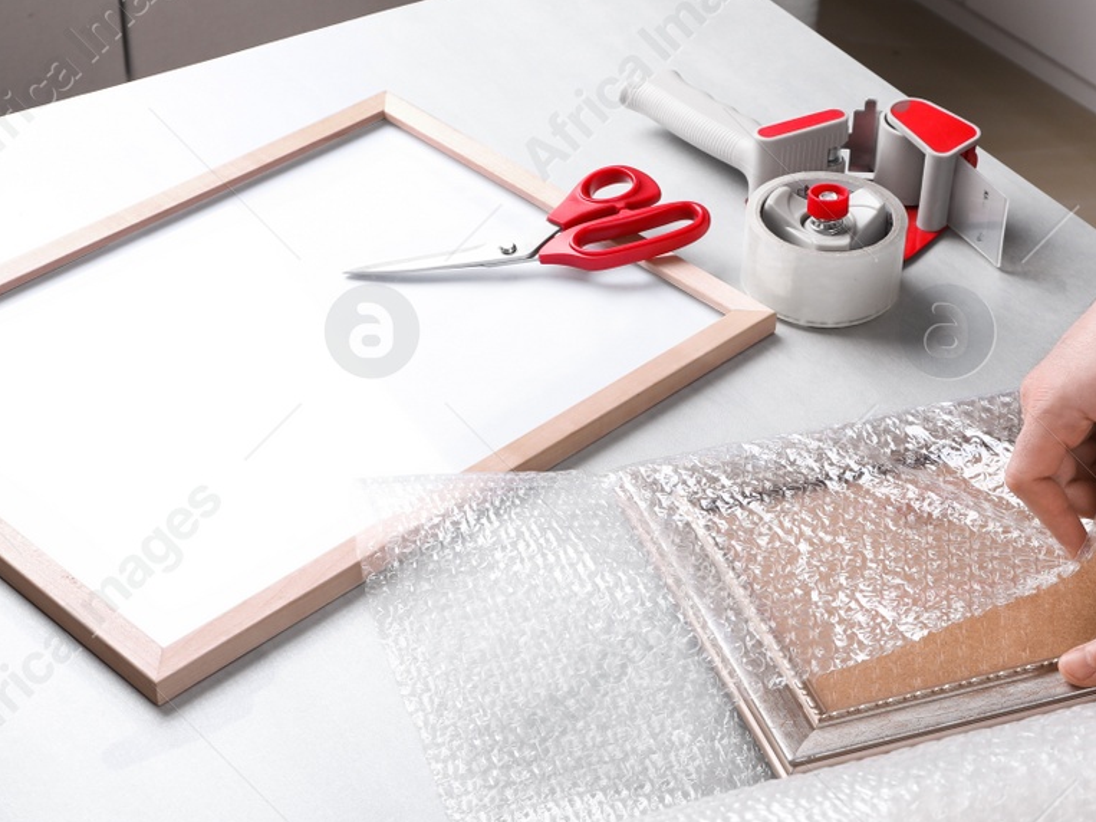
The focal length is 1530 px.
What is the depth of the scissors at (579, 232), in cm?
112.6
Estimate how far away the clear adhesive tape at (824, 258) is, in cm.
109.5
